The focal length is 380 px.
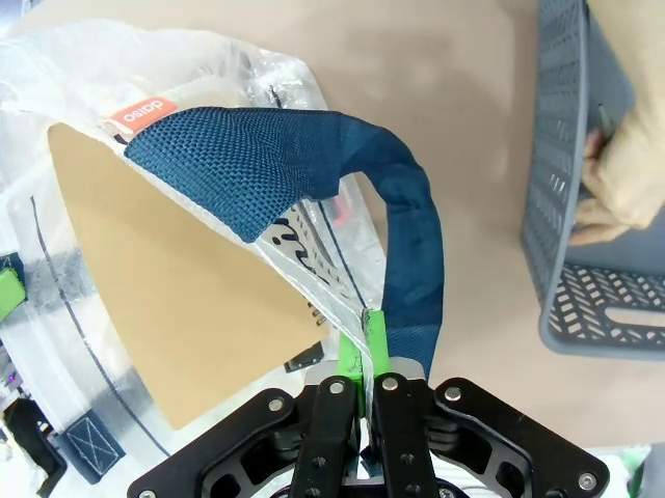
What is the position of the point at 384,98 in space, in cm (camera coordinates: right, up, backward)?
(5.0, 13.8, -30.0)

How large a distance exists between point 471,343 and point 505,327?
0.037m

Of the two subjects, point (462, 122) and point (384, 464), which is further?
point (462, 122)

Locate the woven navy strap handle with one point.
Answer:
(409,250)

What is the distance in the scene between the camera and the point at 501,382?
33.4 centimetres

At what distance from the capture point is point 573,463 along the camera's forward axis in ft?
0.217

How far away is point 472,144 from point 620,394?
0.970ft

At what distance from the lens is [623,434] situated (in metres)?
0.295

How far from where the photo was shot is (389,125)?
0.306 m

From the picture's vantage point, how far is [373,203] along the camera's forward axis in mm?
329

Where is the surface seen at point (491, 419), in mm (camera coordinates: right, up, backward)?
(43, -42, -87)

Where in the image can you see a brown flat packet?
[186,279]

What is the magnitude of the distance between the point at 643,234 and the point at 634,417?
20.6 centimetres

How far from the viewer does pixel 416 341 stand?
165 millimetres

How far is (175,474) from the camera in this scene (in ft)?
0.246

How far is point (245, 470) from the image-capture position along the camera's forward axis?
90 mm

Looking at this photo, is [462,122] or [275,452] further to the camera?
[462,122]

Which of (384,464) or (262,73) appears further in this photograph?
(262,73)

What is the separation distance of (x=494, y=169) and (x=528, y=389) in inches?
8.52
